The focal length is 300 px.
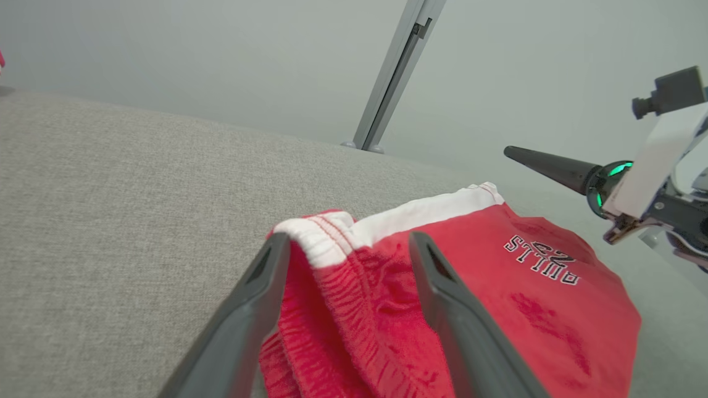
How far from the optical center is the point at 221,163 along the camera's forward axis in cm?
23.2

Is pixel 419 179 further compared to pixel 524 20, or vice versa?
pixel 524 20

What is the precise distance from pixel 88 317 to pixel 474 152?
2.508 ft

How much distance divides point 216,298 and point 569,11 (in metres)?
0.75

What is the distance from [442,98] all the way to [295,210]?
52.1 cm

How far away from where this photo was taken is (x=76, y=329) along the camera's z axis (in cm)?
11.4

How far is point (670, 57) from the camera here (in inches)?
26.70

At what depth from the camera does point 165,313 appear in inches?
5.15

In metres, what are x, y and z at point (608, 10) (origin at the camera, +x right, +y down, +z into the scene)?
(0.504, -0.374, 0.574)

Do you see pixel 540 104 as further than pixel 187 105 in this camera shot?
Yes

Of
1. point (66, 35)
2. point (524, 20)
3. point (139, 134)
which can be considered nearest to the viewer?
point (139, 134)

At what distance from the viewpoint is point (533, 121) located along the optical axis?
72.7cm

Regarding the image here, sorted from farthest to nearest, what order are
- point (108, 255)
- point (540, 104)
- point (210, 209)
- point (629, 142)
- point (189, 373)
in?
point (629, 142)
point (540, 104)
point (210, 209)
point (108, 255)
point (189, 373)

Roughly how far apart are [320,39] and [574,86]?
1.929ft

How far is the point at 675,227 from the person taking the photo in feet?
0.63

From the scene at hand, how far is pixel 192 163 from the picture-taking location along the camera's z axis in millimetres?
220

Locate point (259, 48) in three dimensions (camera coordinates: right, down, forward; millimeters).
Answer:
(-152, -241, 481)

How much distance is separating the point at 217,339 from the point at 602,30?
849 mm

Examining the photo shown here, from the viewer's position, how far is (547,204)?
0.44 meters

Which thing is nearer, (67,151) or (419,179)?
(67,151)

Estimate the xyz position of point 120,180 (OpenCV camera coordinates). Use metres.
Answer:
(-0.142, -0.011, 0.182)

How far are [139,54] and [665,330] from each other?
2.378 feet

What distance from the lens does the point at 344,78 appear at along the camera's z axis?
1.800 ft
